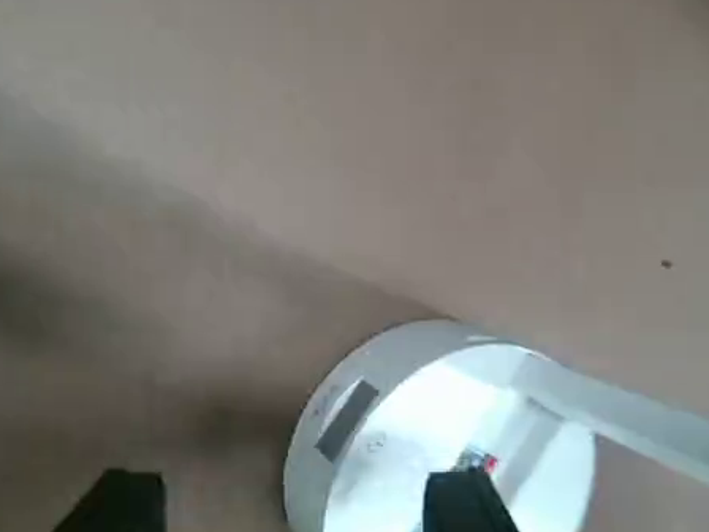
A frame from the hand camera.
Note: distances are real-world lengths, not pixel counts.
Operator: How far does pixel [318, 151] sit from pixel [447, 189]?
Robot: ~5.4 centimeters
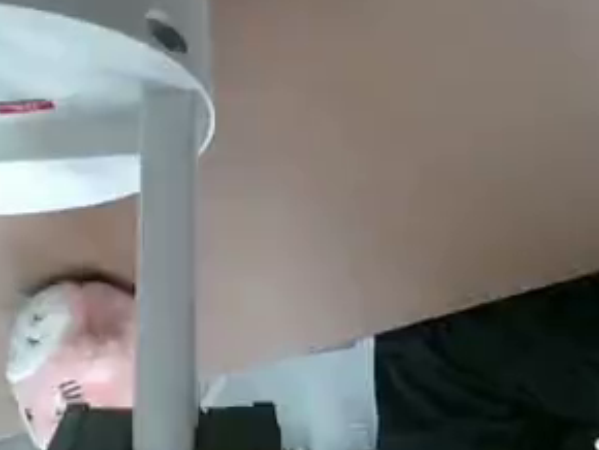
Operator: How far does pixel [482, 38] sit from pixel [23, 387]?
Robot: ~28.4 centimeters
